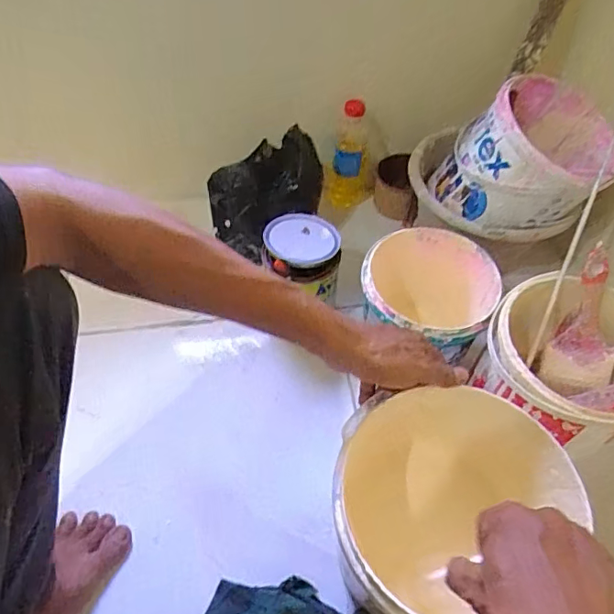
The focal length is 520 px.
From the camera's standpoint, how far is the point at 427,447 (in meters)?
0.567

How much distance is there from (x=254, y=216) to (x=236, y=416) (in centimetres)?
29.7

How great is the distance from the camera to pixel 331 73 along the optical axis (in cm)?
68.9

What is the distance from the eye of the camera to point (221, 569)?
1.870 ft

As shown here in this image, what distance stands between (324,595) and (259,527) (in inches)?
3.97

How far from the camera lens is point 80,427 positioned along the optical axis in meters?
0.659

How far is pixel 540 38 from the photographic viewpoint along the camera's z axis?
71.5 cm

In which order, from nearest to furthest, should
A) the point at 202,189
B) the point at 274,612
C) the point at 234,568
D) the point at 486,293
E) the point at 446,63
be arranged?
the point at 274,612, the point at 234,568, the point at 486,293, the point at 446,63, the point at 202,189

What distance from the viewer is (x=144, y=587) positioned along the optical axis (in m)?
0.555

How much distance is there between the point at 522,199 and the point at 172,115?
488 millimetres

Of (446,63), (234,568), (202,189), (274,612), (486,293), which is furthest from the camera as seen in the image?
(202,189)

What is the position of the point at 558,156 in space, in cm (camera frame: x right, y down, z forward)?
(36.3, -21.8, 74.5)

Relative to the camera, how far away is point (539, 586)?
0.292 metres

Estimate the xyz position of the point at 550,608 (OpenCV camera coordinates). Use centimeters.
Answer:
(13.3, 16.5, 28.2)

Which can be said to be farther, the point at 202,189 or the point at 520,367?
the point at 202,189

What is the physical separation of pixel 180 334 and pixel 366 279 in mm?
291

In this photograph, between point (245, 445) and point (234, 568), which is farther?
point (245, 445)

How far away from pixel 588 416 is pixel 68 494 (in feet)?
1.885

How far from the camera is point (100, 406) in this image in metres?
0.678

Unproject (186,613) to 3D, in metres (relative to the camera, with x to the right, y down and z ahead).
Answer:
(-0.127, 0.323, 0.543)

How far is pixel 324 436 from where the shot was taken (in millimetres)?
643

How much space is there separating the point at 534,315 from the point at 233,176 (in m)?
0.461
